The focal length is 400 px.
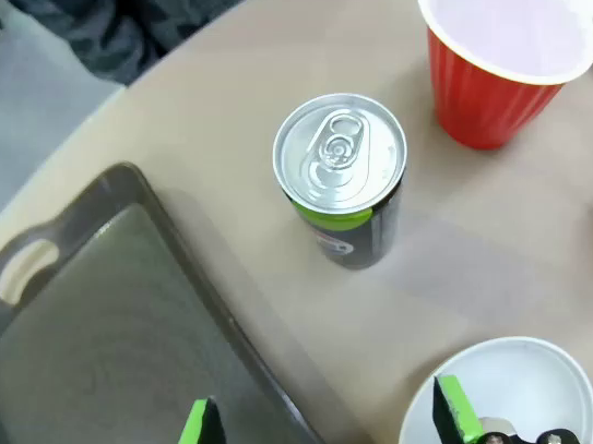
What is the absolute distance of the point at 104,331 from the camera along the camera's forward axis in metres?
0.24

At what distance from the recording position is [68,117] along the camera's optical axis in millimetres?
1366

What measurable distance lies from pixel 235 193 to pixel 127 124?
11.2cm

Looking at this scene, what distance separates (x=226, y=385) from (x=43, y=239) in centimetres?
18.0

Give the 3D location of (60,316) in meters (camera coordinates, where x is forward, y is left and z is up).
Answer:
(0.242, 0.168, -0.065)

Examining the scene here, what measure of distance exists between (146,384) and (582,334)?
0.987 ft

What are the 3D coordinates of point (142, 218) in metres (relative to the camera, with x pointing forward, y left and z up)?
(0.262, 0.107, 0.003)

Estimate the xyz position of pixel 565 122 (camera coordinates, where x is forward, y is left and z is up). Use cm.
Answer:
(26.9, -22.1, 8.6)

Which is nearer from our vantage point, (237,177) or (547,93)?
(547,93)

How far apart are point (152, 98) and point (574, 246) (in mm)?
343

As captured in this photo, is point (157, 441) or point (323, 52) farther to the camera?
point (323, 52)

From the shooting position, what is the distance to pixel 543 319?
22.7 centimetres

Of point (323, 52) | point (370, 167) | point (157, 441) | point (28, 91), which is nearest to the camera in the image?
point (370, 167)

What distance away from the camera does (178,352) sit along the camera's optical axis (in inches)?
9.18

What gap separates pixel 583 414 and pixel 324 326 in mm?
186

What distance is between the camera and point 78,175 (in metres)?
0.28

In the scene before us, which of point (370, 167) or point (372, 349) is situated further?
point (372, 349)

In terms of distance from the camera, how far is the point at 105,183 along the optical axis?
0.26 meters

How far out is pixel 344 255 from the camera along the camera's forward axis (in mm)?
208

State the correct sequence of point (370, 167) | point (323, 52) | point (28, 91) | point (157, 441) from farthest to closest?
point (28, 91)
point (323, 52)
point (157, 441)
point (370, 167)

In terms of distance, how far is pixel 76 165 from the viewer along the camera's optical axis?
283 mm

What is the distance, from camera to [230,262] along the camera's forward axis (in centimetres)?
25.2

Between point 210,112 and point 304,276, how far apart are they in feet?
0.46
